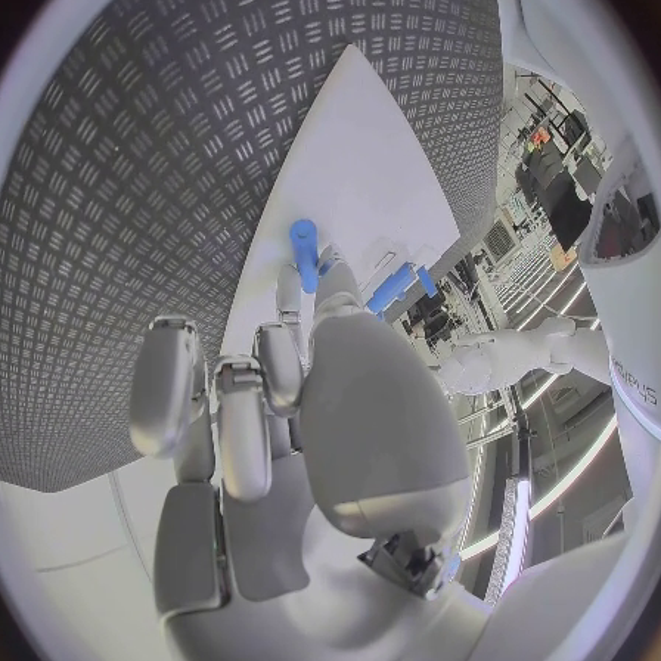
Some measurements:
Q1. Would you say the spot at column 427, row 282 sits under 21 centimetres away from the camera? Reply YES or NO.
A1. NO

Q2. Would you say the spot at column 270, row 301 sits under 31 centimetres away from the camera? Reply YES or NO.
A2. YES

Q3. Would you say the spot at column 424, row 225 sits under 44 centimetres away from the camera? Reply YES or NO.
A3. YES

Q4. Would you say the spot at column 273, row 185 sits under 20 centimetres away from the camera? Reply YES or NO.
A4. YES

